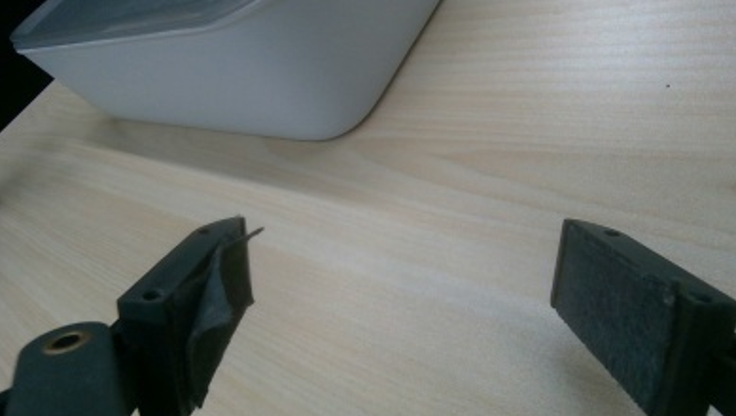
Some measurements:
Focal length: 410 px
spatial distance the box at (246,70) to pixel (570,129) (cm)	14.3
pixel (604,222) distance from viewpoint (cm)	14.1
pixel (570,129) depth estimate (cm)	16.6
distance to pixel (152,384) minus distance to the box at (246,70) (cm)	-12.4
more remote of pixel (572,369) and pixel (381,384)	pixel (381,384)
